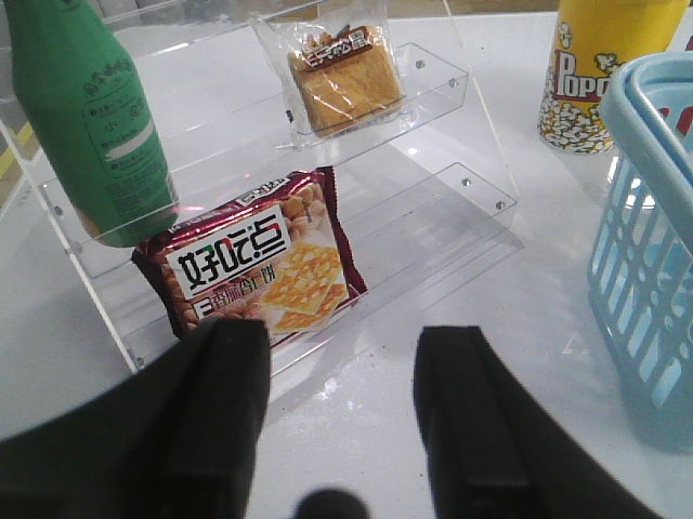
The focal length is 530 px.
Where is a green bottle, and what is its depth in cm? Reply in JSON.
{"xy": [78, 87], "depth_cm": 28.2}
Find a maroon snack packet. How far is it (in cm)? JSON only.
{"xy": [265, 256], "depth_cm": 36.1}
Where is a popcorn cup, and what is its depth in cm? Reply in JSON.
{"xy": [600, 35], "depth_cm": 48.7}
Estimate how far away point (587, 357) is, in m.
0.409
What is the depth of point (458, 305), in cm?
44.8
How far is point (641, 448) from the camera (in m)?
0.359
